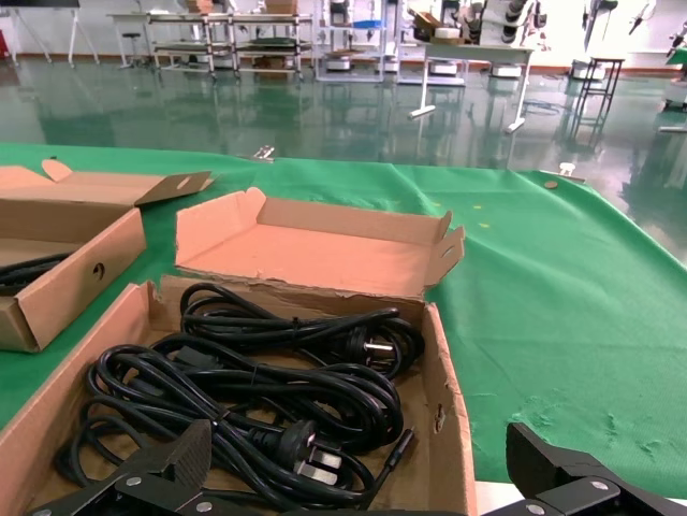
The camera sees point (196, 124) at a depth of 342.9 centimetres.
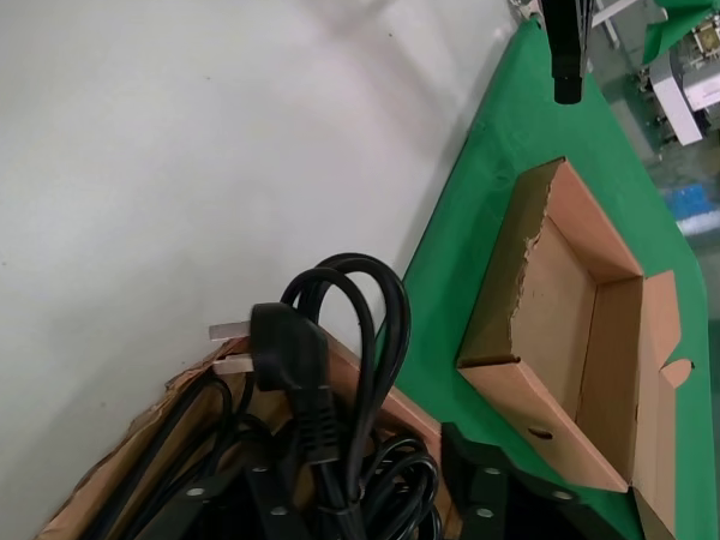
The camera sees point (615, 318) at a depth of 50.5 centimetres.
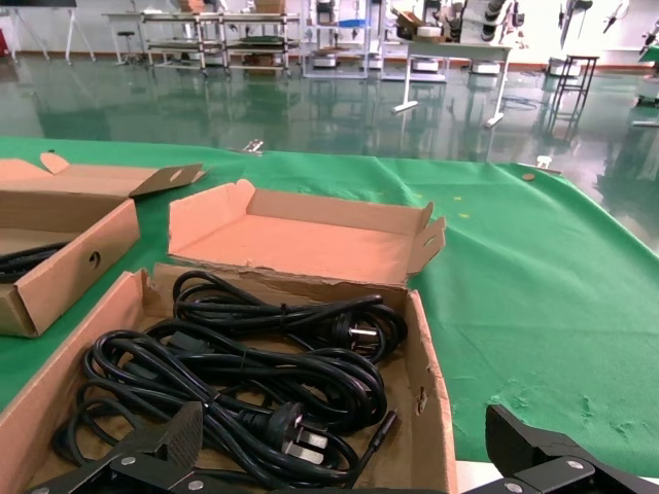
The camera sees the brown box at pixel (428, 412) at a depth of 23.4 centimetres.
